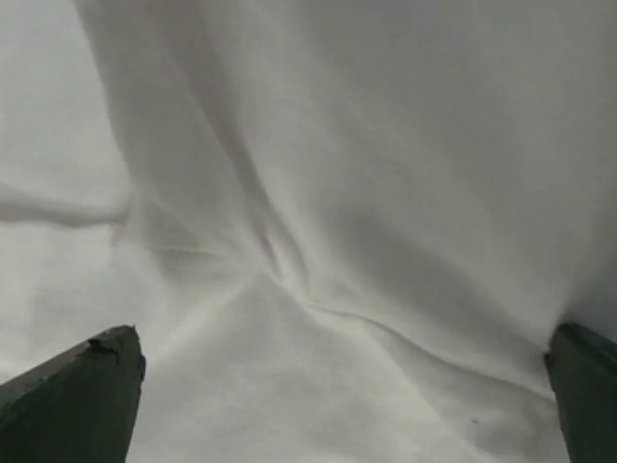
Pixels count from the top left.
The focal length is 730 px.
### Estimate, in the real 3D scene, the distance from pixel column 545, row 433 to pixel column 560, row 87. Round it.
about 0.08m

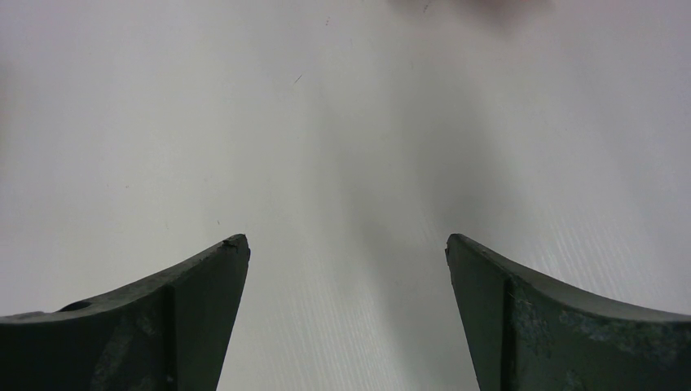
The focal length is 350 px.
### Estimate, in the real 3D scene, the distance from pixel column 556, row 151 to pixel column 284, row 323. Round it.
about 0.27m

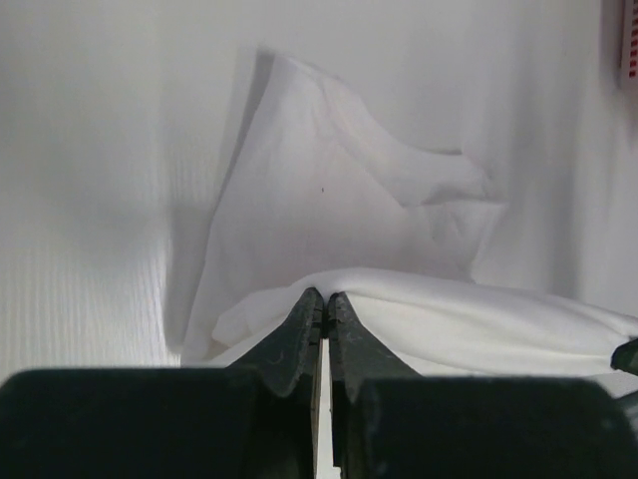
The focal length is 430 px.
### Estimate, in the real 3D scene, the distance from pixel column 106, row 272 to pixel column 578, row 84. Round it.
about 0.49m

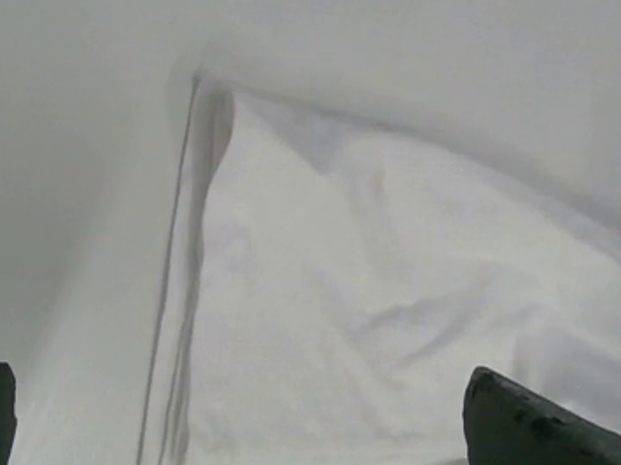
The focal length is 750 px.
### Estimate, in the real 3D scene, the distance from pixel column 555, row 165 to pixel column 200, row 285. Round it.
about 0.23m

